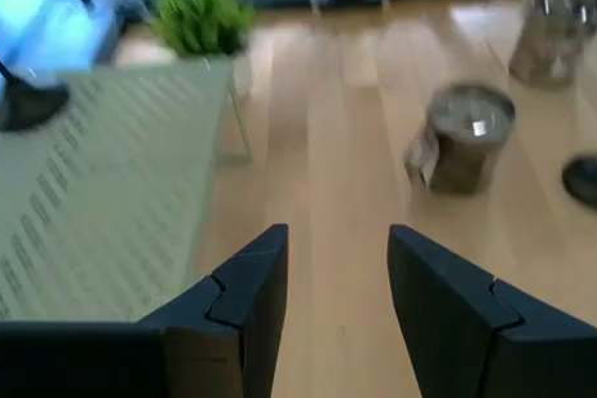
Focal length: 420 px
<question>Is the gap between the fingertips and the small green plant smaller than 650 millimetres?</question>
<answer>yes</answer>
